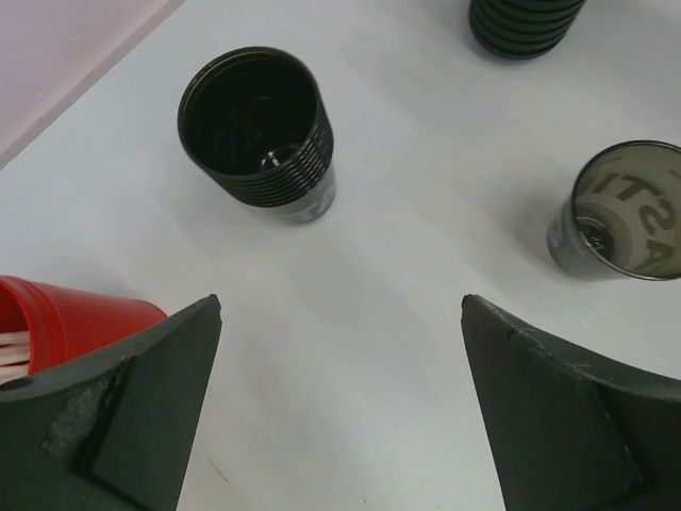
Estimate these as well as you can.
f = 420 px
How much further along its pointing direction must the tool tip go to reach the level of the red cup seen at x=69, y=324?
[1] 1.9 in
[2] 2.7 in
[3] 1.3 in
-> 1
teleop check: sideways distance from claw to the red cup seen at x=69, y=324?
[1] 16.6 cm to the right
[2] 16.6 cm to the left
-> 2
